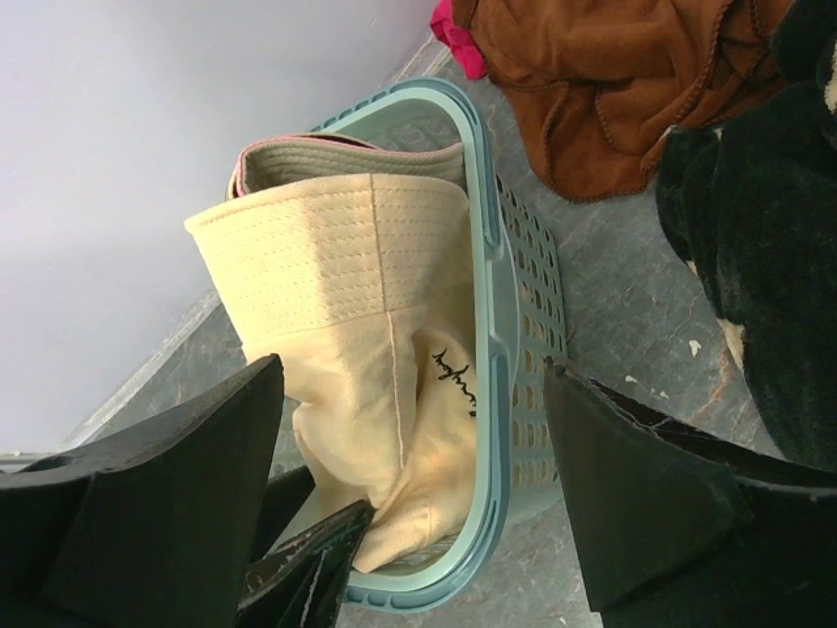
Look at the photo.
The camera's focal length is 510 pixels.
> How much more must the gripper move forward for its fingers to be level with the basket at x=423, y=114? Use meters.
About 0.214 meters, forward only.
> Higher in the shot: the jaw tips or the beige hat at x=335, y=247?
The beige hat at x=335, y=247 is higher in the shot.
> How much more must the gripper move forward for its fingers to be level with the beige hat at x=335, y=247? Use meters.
About 0.072 meters, forward only.
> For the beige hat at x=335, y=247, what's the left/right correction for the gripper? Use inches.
About 1.2 inches left.
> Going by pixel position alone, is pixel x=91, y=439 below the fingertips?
Yes.
